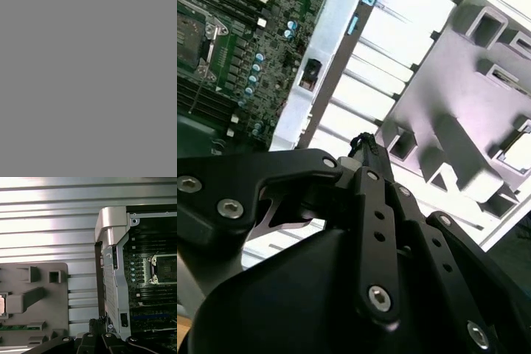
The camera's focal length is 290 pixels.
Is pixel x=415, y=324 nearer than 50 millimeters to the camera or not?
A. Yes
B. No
B
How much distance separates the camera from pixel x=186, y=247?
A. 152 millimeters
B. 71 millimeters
B
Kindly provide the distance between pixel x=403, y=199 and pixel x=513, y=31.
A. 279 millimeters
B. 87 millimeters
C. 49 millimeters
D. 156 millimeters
A
